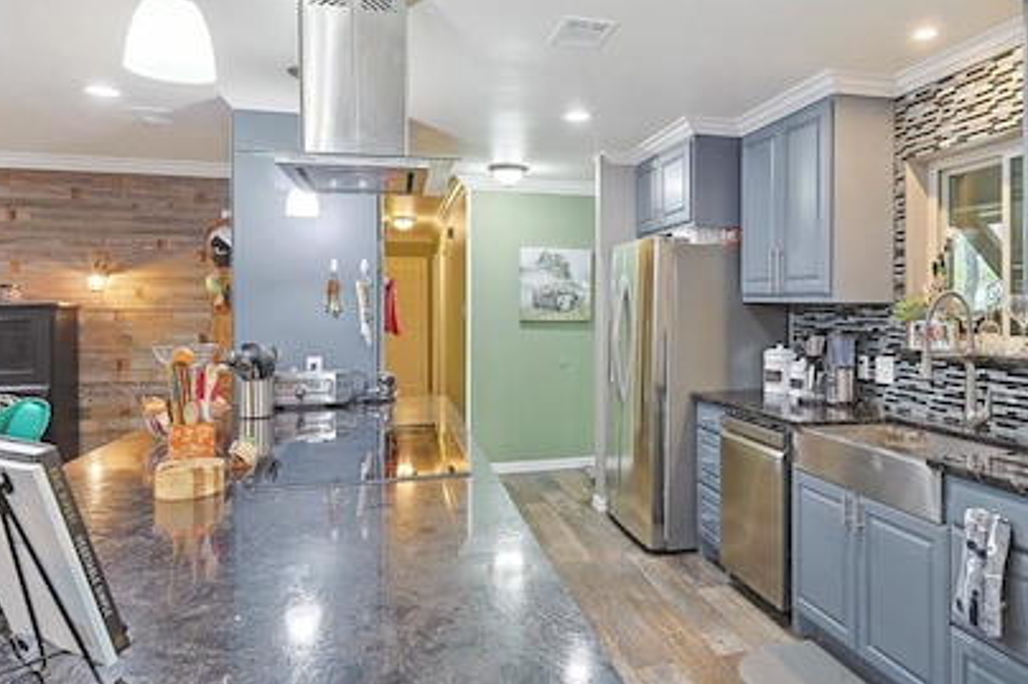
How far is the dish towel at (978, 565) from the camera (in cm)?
209.0
